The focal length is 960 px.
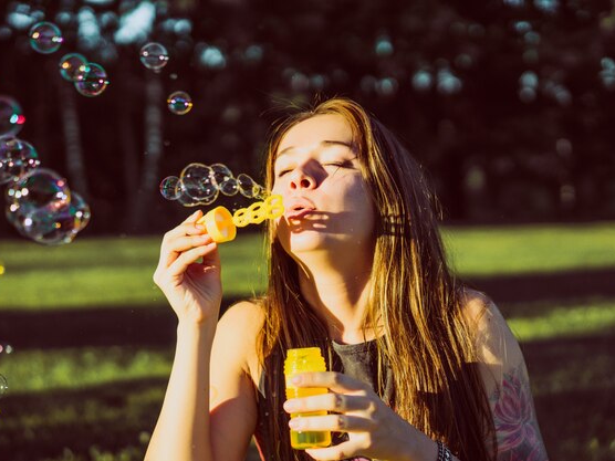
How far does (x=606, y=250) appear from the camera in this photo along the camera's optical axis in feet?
36.4

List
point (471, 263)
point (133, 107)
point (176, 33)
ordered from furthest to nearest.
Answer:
point (133, 107), point (176, 33), point (471, 263)

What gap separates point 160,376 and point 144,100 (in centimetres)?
1825

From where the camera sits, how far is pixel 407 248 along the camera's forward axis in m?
2.15

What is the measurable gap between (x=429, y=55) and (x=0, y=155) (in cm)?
1800

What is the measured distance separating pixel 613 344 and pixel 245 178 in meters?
3.08

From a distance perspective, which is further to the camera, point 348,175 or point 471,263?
point 471,263

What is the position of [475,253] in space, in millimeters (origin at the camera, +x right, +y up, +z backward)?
(1965, -272, -11240)

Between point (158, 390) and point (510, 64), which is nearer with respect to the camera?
point (158, 390)

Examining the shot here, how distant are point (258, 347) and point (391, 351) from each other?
30cm

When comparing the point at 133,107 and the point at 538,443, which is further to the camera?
the point at 133,107

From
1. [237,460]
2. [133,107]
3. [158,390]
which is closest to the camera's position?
[237,460]

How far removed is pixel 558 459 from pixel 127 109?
62.7 ft

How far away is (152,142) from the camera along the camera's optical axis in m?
17.6

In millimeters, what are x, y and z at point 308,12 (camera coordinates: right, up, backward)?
(11, 4396, -19313)

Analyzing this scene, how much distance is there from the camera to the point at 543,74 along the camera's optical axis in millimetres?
22492

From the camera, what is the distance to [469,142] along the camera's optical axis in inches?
983

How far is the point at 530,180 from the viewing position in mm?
31176

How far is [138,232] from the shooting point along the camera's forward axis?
60.9ft

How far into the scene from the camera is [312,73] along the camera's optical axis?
21033 millimetres

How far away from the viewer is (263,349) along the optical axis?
7.01 feet

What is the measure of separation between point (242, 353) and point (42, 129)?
63.0 feet

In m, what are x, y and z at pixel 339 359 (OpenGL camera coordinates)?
(0.07, -0.29, -2.12)
